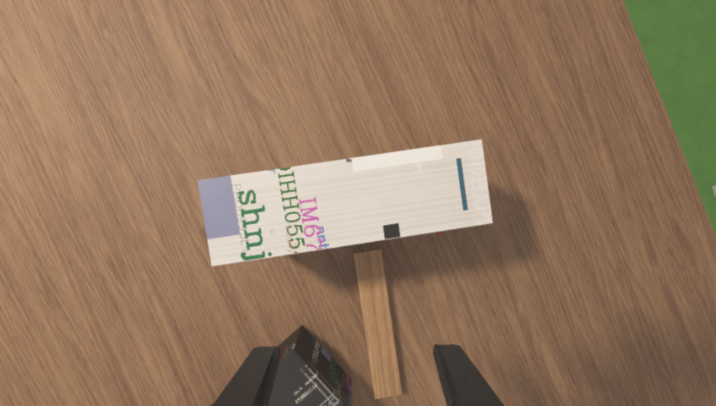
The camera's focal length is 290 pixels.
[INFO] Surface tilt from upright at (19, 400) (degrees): 90 deg
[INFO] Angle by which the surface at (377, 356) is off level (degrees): 0 deg
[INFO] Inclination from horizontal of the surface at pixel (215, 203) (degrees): 0 deg
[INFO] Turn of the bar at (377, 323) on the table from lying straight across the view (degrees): 82 deg
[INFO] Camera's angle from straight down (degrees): 3 deg
